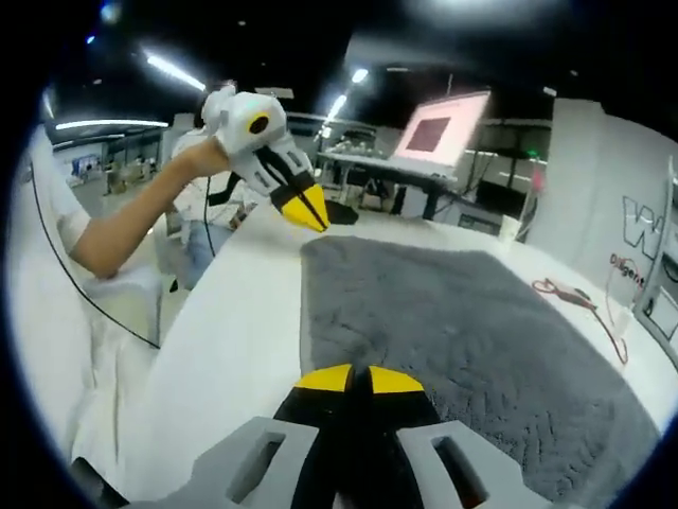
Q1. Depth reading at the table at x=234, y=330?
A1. 5.2 inches.

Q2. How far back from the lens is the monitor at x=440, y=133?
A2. 18.2 inches.

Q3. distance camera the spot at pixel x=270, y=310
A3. 6.2 inches.

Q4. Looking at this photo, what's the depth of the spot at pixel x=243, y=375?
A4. 4.0 inches.

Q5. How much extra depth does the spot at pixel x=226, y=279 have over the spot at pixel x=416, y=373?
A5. 2.3 inches.

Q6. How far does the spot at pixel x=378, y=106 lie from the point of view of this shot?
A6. 164.8 inches.

